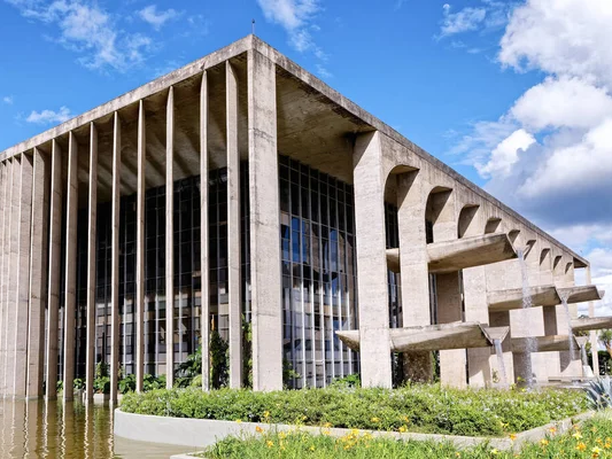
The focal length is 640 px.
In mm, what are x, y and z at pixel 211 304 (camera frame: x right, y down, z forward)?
(-4437, 3545, 30166)

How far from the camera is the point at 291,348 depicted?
2923 cm

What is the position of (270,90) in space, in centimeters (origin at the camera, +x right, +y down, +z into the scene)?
(-115, -450, 2060)

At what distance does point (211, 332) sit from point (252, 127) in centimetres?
1121

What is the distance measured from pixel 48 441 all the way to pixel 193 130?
15630 millimetres

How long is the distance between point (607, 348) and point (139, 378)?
6750 cm

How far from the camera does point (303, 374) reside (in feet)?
97.3

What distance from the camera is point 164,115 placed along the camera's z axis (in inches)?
976

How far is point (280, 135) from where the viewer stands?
2722cm

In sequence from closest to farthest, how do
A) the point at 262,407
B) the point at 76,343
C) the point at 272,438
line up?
1. the point at 272,438
2. the point at 262,407
3. the point at 76,343

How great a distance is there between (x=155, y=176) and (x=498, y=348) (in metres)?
18.0

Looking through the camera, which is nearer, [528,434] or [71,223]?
[528,434]

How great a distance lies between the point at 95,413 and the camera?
66.3ft

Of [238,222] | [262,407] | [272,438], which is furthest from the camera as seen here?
[238,222]

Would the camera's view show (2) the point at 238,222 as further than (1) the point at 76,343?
No

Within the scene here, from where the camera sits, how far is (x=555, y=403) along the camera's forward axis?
12838 mm

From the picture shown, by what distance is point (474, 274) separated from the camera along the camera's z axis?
31.0 meters

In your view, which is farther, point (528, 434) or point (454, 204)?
point (454, 204)

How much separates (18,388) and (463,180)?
74.4 ft

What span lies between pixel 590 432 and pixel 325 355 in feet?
73.0

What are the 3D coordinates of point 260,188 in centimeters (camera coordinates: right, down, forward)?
(-140, -124, 1951)

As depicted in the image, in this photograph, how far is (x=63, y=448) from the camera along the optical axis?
12441 mm

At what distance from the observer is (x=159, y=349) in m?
31.3
